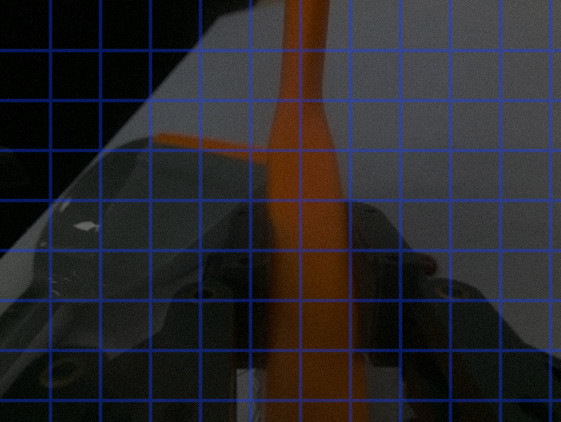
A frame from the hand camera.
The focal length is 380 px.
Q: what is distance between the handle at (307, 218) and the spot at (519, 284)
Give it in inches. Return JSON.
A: {"estimate_in": 4.0}
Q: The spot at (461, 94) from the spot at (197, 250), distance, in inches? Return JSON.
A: {"estimate_in": 6.6}
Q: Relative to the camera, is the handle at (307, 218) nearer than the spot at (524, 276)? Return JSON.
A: {"estimate": true}
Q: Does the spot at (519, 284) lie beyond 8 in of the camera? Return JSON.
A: {"estimate": false}
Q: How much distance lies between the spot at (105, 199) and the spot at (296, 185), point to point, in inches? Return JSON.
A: {"estimate_in": 10.6}
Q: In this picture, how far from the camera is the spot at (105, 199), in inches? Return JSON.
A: {"estimate_in": 12.2}
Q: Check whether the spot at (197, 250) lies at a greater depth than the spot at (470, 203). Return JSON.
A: {"estimate": true}
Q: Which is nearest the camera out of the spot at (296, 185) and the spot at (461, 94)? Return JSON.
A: {"estimate": "spot at (296, 185)"}
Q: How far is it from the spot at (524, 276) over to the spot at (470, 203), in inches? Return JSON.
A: {"estimate_in": 1.6}
